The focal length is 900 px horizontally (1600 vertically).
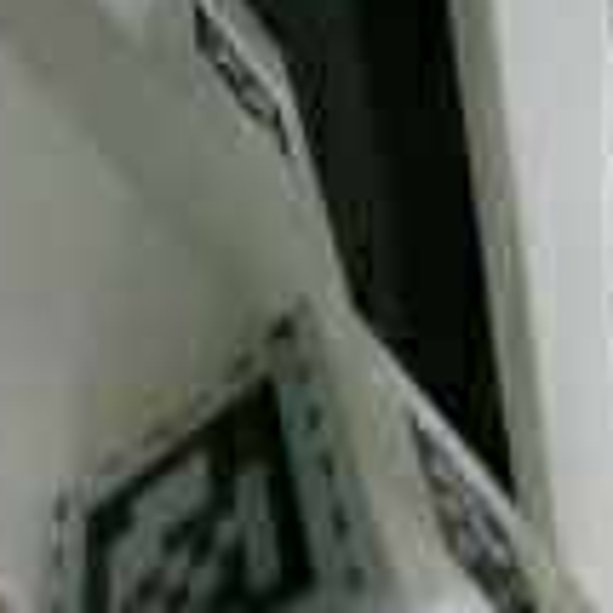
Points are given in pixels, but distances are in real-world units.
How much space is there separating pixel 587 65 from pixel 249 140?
0.066 metres

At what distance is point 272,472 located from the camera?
0.077 m

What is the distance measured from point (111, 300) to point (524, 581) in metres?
0.062

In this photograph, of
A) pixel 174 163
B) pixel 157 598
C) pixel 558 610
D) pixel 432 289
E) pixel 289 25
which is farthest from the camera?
pixel 432 289

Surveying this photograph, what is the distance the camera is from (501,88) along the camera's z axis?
0.168 m

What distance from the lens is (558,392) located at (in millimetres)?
185

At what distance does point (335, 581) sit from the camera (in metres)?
0.067

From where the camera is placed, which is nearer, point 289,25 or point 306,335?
point 306,335

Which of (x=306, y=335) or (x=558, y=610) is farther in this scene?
(x=558, y=610)

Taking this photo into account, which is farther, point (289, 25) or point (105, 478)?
point (289, 25)

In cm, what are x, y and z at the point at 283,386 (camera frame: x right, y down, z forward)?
(-0.2, 0.4, 8.3)

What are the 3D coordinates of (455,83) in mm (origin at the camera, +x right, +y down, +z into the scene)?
(31, -27, 198)

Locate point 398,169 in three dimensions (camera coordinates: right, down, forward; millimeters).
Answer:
(20, -17, 201)

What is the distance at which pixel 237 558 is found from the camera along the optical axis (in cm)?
7.3

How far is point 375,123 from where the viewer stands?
197mm

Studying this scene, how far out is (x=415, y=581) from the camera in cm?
10.2

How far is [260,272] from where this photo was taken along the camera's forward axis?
0.323 feet

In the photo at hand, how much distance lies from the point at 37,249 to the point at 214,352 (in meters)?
0.019

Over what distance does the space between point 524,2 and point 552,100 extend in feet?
0.040

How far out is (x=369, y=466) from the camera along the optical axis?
101mm

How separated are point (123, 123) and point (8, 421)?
0.81 inches

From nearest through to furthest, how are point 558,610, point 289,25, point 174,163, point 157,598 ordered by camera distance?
point 157,598, point 174,163, point 558,610, point 289,25
